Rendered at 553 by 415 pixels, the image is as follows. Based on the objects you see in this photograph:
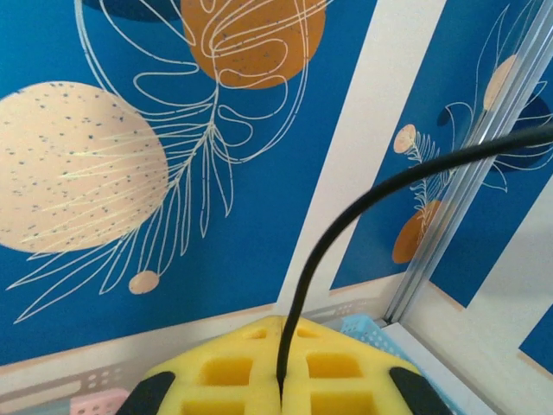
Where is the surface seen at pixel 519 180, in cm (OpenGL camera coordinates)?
(46.2, 5.1, -64.1)

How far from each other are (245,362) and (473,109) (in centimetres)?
69.0

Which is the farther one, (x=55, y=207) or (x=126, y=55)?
(x=55, y=207)

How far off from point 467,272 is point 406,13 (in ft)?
1.781

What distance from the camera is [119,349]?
445mm

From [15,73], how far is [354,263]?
57.0 cm

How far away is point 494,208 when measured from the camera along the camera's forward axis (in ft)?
2.223

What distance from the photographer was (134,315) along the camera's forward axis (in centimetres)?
42.9

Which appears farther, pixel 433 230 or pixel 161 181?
pixel 433 230

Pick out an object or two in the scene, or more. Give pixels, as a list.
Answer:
- thin black cable [290,328]

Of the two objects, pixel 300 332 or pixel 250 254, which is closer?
pixel 300 332

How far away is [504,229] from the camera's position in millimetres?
664

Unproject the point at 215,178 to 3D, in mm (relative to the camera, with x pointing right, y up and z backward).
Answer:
(-71, 33, -396)

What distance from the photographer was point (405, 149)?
1.850 feet

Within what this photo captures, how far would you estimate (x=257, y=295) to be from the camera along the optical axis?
0.543m

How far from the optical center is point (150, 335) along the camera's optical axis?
0.462 metres

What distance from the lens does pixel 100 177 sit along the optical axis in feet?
1.069

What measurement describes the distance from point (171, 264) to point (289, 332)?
1.218 feet
